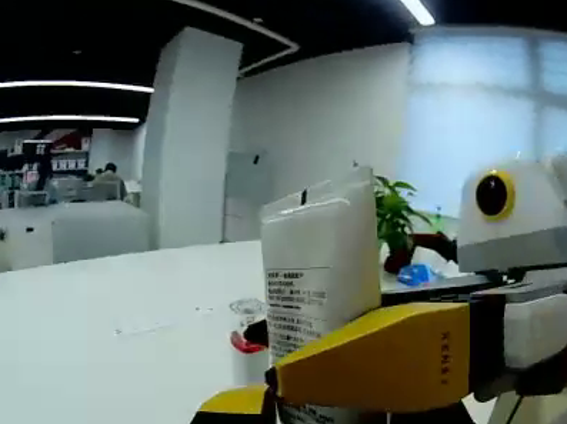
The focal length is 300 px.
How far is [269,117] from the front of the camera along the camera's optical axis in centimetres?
340.4

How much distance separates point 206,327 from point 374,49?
9.151 feet

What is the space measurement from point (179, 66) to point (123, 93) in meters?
3.039

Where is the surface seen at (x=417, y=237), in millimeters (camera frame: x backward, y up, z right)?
(-1052, -88, 502)

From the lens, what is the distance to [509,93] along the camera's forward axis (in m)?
1.655

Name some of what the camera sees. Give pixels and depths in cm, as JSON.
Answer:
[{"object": "white counter", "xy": [79, 391], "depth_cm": 31.2}, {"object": "green potted plant", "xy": [400, 213], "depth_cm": 98.6}]

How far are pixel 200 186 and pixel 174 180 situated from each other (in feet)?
0.962

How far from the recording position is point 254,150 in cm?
353.1

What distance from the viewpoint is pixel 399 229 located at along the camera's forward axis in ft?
3.280

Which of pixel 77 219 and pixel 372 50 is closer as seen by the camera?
pixel 77 219

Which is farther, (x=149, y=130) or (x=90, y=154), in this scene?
(x=90, y=154)

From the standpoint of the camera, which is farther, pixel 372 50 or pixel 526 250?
pixel 372 50

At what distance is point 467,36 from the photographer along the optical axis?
1.838 m

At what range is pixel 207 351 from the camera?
0.479 metres

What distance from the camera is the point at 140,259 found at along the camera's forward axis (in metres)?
0.991

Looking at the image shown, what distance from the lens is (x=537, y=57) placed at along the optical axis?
1.438m

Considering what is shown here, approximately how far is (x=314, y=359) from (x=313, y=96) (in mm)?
3169

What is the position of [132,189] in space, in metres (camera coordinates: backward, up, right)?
(-4.091, 0.403, -2.254)
